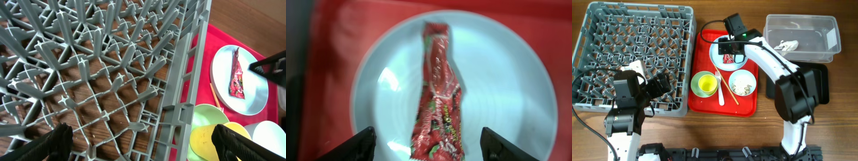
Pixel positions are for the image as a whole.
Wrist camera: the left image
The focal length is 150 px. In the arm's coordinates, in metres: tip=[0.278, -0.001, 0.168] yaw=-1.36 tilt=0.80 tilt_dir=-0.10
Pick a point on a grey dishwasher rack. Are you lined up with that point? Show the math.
Grey dishwasher rack: pixel (112, 67)
Going straight down, the gripper lands at: (112, 127)
Error right in the image ≈ -0.009 m
Error up in the image ≈ 0.104 m
Image right, in the arm's axes = (cos(yaw), sin(yaw)) = (cos(-1.36), sin(-1.36)) = (0.209, -0.978)
Image up, in the arm's axes = (-sin(yaw), cos(yaw)) = (0.978, 0.209)
Move = error right × image right + error up × image up = -0.009 × (0.209, -0.978) + 0.104 × (0.978, 0.209) = (0.100, 0.031) m
New position = tip + move = (0.278, -0.001) + (0.100, 0.031) = (0.378, 0.030) m
Length of the move = √(0.100² + 0.031²) = 0.105 m
Lined up (within 0.02 m)? 0.105 ≥ 0.02, so no
